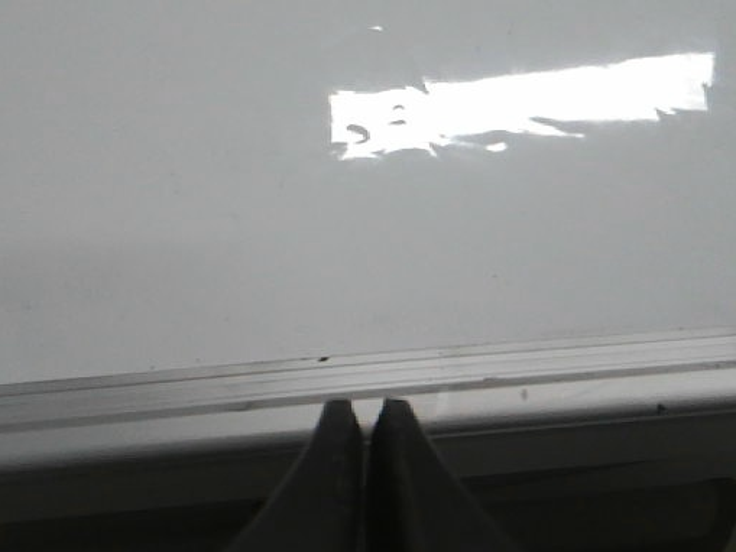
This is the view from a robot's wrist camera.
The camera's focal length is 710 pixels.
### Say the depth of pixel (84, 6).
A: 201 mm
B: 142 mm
A

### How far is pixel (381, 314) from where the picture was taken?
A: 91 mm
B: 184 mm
B

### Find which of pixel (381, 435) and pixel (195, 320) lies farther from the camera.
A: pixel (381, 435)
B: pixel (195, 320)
B

